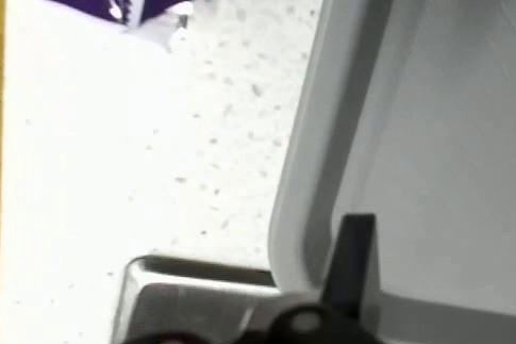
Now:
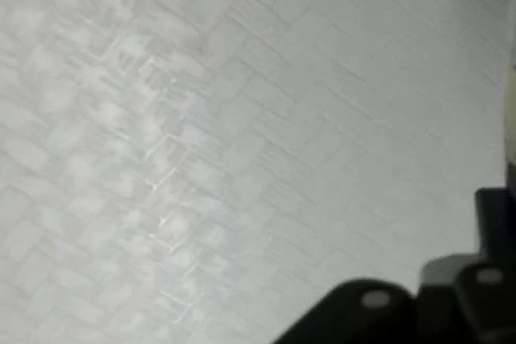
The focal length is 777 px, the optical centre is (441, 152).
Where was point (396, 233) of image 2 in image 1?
out of view
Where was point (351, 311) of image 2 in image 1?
on the gripper
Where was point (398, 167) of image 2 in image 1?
out of view
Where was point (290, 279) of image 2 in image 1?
out of view
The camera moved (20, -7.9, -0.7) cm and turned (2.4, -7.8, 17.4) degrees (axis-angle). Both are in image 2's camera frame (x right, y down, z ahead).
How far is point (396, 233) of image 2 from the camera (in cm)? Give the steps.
In image 1: out of view, so can't triangulate
Estimated depth ≈ 25.1 cm
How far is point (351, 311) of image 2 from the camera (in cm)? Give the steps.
In image 1: it moves with the camera, so can't triangulate
Estimated depth ≈ 11.7 cm
